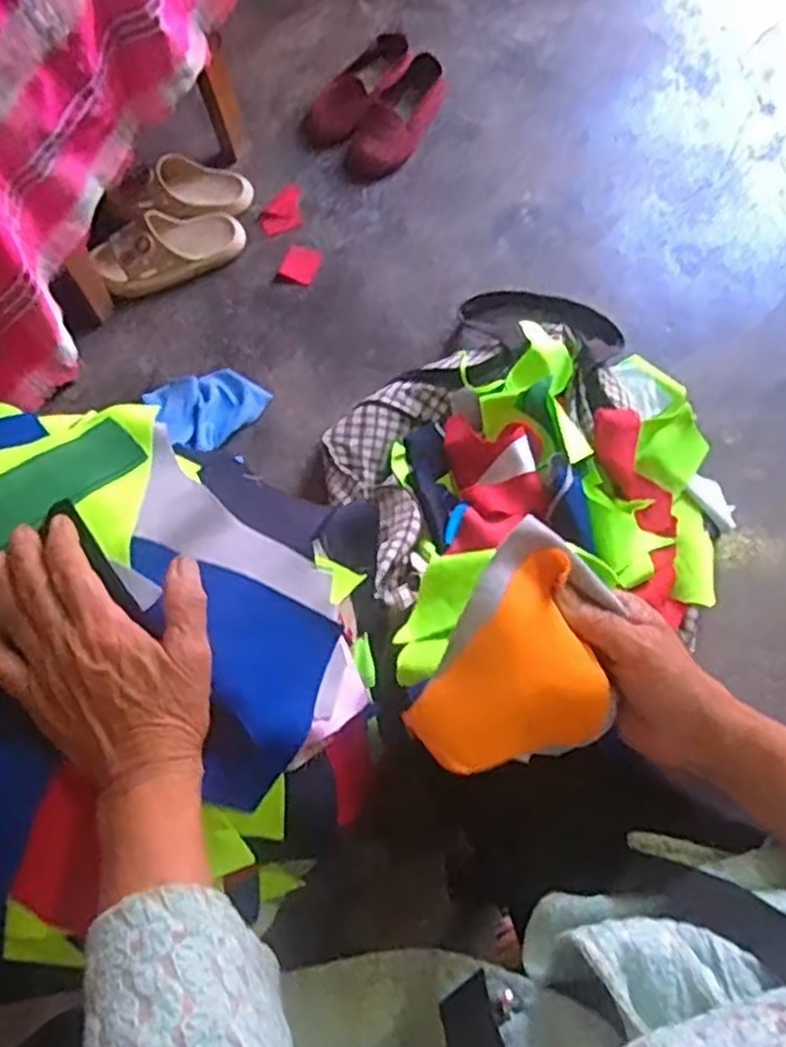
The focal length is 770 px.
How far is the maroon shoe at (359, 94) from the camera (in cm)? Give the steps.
Edge pixels: (401, 33), (309, 146)
Actual size parallel to the image plane: about 22.7 cm
Size in the image = sqrt((401 - 309)^2 + (146 - 33)^2) = 146 px
Depth = focal length * actual size / size in the image = 770 * 22.7 / 146 = 119.7 cm
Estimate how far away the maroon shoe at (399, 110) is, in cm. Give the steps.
Edge pixels: (436, 58), (359, 183)
Actual size parallel to the image plane: about 22.5 cm
Size in the image = sqrt((436 - 359)^2 + (183 - 58)^2) = 147 px
Depth = focal length * actual size / size in the image = 770 * 22.5 / 147 = 117.9 cm
